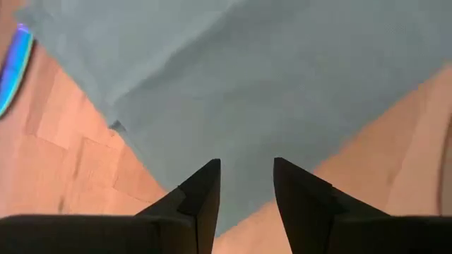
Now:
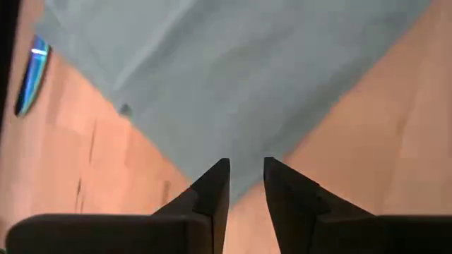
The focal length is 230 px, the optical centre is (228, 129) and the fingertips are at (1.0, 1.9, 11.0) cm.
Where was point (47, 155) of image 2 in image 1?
[25, 166]
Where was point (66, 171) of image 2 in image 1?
[46, 185]
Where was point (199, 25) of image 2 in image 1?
[203, 56]
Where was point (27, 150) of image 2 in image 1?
[0, 158]
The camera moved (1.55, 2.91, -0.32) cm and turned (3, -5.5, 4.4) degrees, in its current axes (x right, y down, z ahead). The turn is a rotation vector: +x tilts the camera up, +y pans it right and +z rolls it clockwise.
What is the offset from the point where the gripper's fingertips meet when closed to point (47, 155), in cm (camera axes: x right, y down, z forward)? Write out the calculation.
Same point in image 1: (25, 166)
Lens distortion: small
With the camera's turn undone = (25, 166) rotated by (-3, 5.5, -4.4) degrees = (63, 189)
Disparity in y = 189 − 155 = 34 px
Pixels from centre = 189 − 129 = 60 px
Depth = (focal length × move down − pixels from centre × move ahead) ÷ disparity = (230 × 2.91 − 60 × (-0.32)) ÷ 34 = (669.3 − (-19.2)) ÷ 34 = 688.5 ÷ 34 = 20.2 cm
Right of the camera ≈ -16.1 cm
Down from the camera ≈ 2.3 cm
Offset = (right, down, depth) − fingertips = (-16.1, 2.3, 20.2) − (1.0, 1.9, 11.0) = (-17.1, 0.4, 9.2) cm
Would closing now pinch that exact spot? no
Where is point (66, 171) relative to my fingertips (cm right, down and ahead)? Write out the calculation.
Same point in image 1: (46, 185)
Lens distortion: small
With the camera's turn undone = (46, 185) rotated by (-3, 5.5, -4.4) degrees = (82, 206)
Disparity in y = 206 − 171 = 35 px
Pixels from centre = 206 − 129 = 77 px
Depth = (focal length × move down − pixels from centre × move ahead) ÷ disparity = (230 × 2.91 − 77 × (-0.32)) ÷ 35 = (669.3 − (-24.64)) ÷ 35 = 693.94 ÷ 35 = 19.8 cm
Right of the camera ≈ -14.2 cm
Down from the camera ≈ 3.7 cm
Offset = (right, down, depth) − fingertips = (-14.2, 3.7, 19.8) − (1.0, 1.9, 11.0) = (-15.2, 1.8, 8.8) cm
Would closing now pinch that exact spot? no
